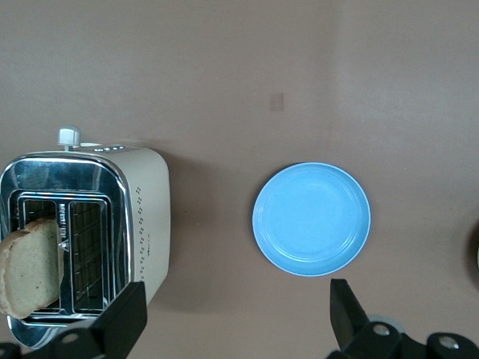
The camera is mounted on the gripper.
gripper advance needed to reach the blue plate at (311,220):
37.3 centimetres
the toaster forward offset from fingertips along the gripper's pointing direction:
19.2 centimetres
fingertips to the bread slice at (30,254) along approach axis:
18.0 centimetres
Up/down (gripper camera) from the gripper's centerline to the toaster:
Up
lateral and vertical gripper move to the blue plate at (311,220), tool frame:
Right 9.9 centimetres, then down 5.9 centimetres
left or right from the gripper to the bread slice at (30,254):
Left
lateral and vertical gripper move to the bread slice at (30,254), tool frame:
Left 24.8 centimetres, then down 5.0 centimetres
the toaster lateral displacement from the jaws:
Left 16.5 centimetres
